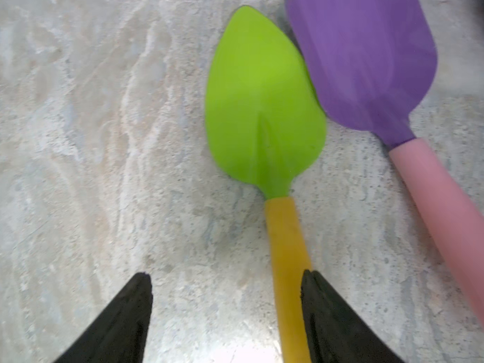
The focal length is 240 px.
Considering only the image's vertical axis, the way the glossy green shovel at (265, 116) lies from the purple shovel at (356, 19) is down.
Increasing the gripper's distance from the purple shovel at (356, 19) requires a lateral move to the left.
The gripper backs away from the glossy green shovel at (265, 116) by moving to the left.
